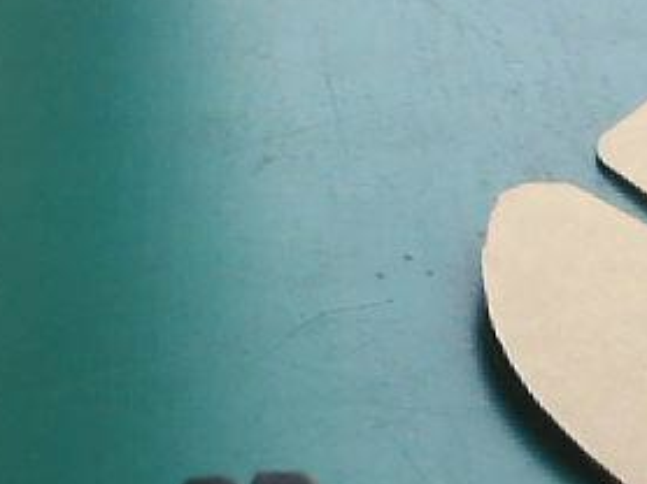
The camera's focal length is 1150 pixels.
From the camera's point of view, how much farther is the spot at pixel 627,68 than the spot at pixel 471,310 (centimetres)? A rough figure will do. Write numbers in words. Eleven centimetres
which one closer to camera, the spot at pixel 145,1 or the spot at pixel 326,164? The spot at pixel 326,164
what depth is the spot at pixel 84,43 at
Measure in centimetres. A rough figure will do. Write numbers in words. Fifty-two centimetres
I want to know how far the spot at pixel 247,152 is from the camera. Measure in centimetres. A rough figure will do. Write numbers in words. Forty-five centimetres
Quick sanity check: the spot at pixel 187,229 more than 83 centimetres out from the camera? No
